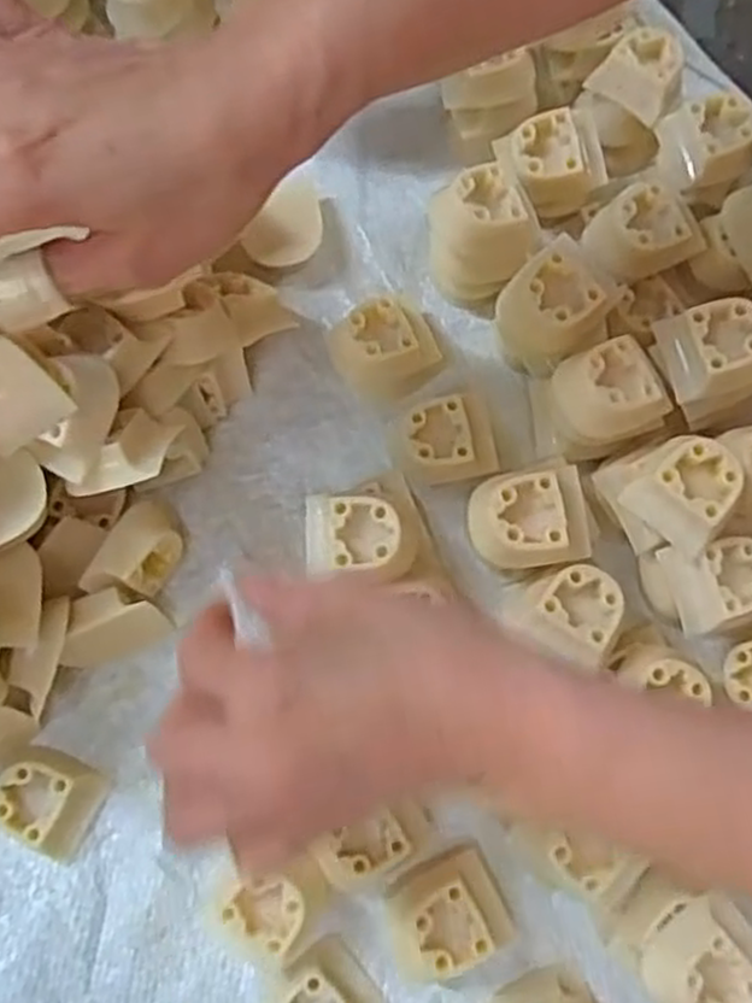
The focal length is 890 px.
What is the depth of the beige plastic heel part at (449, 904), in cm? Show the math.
Endpoints: (393, 948), (501, 895)
Actual size ~ 4.8 cm
Size in pixels = sqrt((501 - 393)**2 + (948 - 895)**2) = 120 px
Depth = focal length * actual size / size in pixels = 890 * 4.8 / 120 = 35.6 cm
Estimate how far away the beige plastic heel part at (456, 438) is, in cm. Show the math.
Endpoints: (401, 448), (493, 430)
Actual size ~ 4.2 cm
Size in pixels = sqrt((493 - 401)**2 + (448 - 430)**2) = 94 px
Depth = focal length * actual size / size in pixels = 890 * 4.2 / 94 = 39.8 cm
